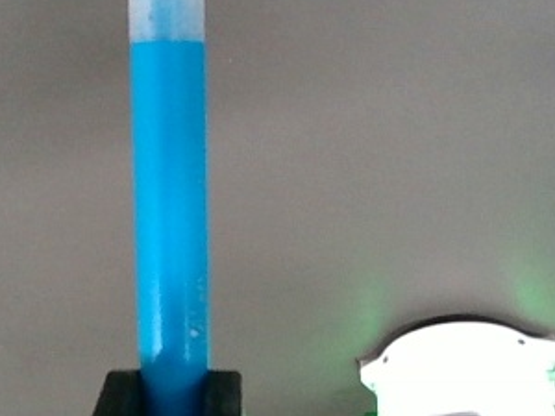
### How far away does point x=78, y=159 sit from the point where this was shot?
520 mm.

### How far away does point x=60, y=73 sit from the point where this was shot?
456 mm.

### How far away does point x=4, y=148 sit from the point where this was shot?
512 mm.

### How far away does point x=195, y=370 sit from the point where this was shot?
143 mm.

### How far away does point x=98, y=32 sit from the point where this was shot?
431 mm.

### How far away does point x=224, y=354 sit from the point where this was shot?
745 mm.

